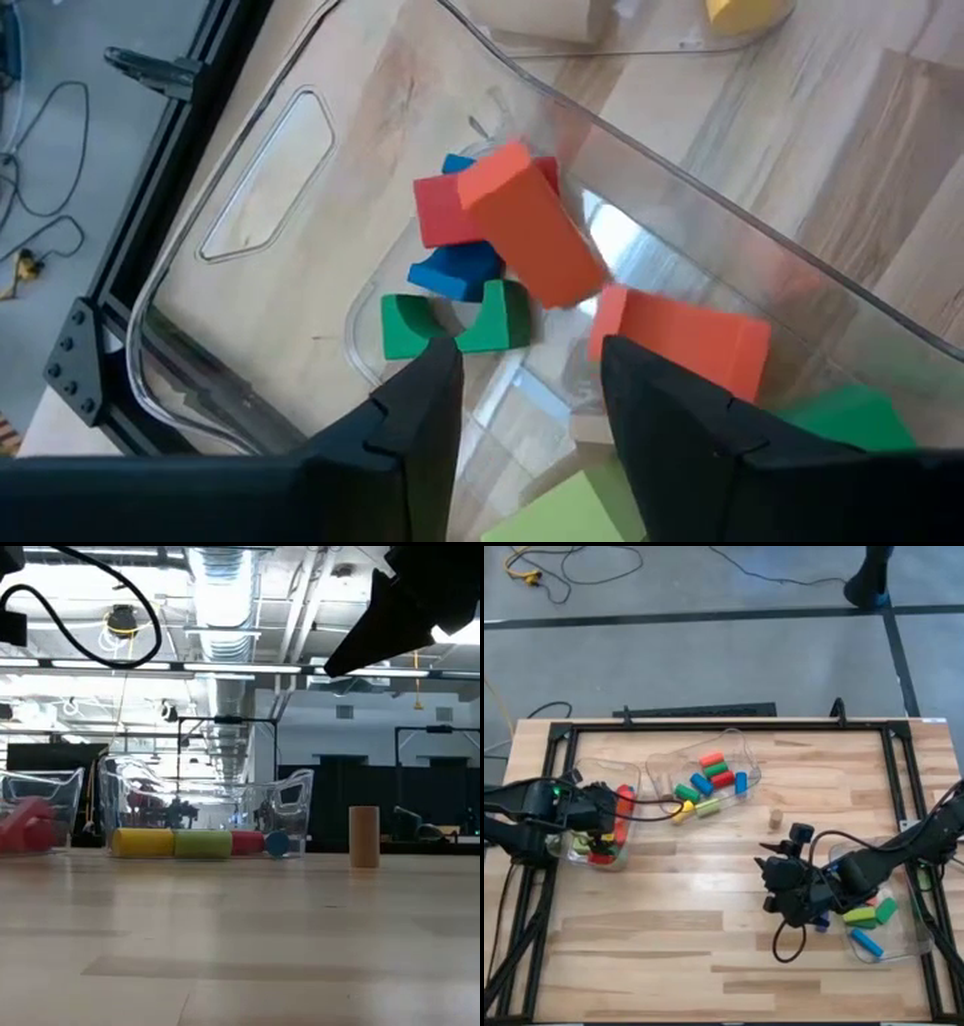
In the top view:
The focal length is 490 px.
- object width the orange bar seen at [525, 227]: 3 centimeters.
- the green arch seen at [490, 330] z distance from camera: 21 centimeters.
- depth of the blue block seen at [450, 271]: 21 centimeters.
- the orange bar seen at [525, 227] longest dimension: 8 centimeters.
